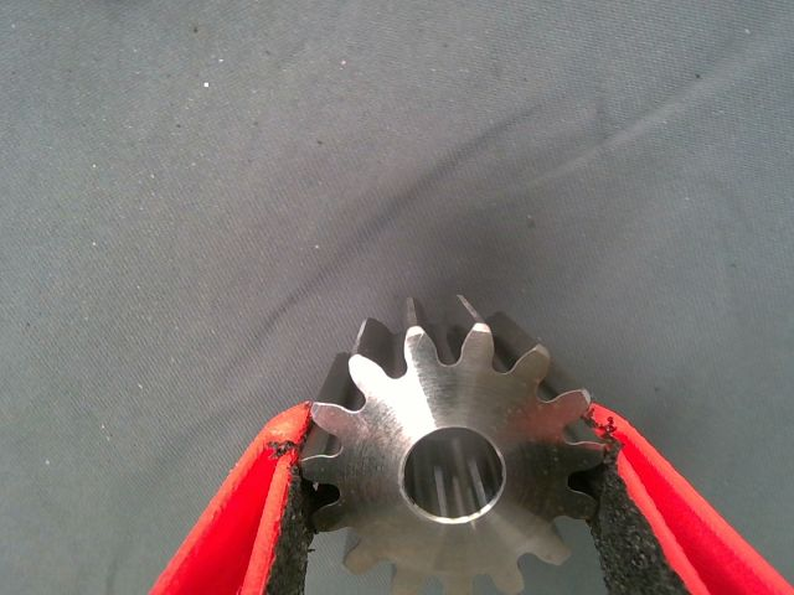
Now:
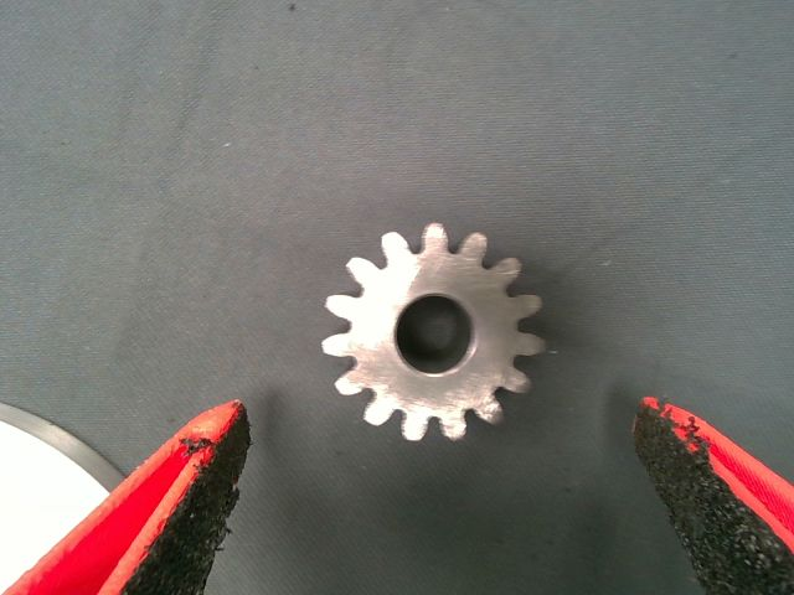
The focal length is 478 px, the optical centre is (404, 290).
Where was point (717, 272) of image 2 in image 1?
out of view
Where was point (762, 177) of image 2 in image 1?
out of view
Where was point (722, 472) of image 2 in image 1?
on the gripper
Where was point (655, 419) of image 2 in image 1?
on the gripper
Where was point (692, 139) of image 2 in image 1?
out of view
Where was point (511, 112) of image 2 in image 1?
out of view
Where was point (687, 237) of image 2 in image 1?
out of view
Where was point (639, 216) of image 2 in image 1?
out of view
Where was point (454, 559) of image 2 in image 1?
out of view
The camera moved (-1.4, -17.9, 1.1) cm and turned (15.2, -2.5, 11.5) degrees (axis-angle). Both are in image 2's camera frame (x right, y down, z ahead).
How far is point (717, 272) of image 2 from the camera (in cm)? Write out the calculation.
In image 1: out of view, so can't triangulate
Estimated depth ≈ 11.9 cm
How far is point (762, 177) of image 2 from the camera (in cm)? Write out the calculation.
In image 1: out of view, so can't triangulate
Estimated depth ≈ 11.9 cm
